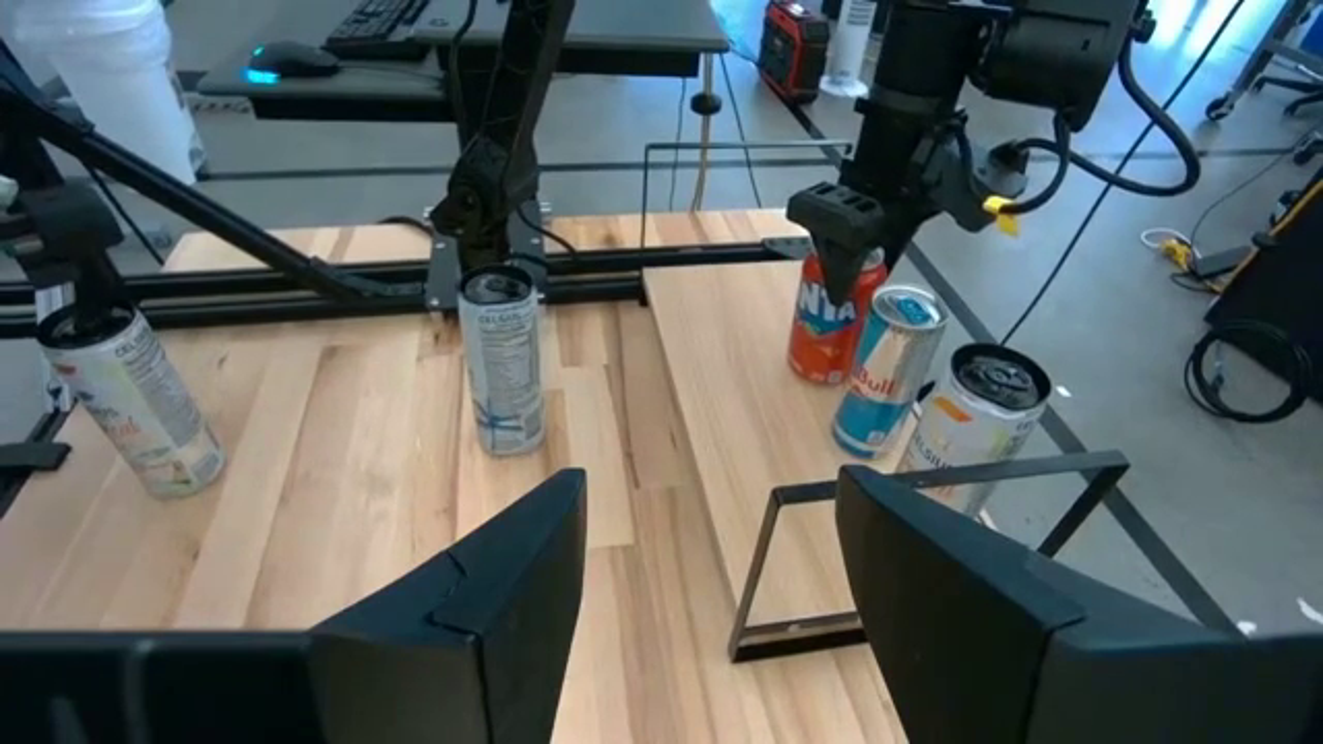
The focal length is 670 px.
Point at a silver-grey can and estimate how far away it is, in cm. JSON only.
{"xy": [499, 292], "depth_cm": 48.3}
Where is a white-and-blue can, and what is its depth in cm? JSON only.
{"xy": [906, 311], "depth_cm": 45.6}
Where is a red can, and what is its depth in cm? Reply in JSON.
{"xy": [829, 323], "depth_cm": 54.0}
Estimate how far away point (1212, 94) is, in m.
3.680
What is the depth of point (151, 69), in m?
2.281
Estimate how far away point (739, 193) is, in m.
2.681
